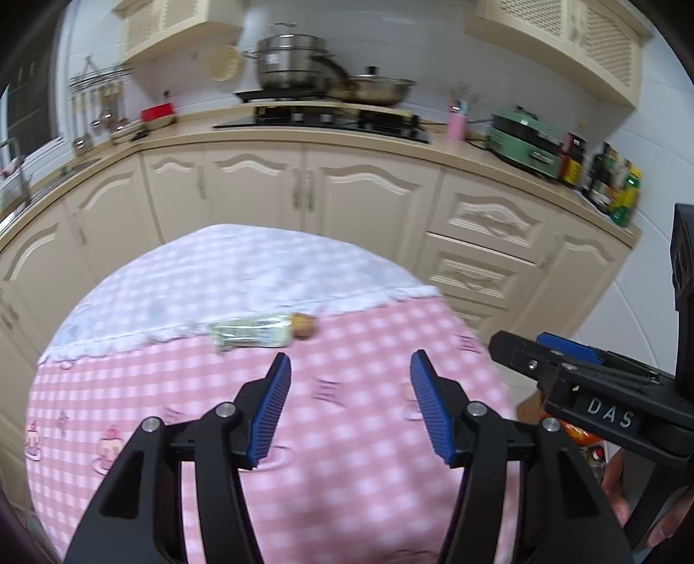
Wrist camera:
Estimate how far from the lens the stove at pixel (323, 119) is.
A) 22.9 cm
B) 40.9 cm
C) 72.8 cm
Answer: C)
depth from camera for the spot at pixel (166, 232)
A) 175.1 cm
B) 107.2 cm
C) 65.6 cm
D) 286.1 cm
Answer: B)
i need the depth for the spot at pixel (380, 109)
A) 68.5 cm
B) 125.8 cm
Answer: A)
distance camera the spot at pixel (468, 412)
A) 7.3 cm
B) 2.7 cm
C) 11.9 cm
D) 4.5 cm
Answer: A)
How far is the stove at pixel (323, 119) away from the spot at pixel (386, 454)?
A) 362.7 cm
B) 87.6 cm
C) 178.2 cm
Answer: B)
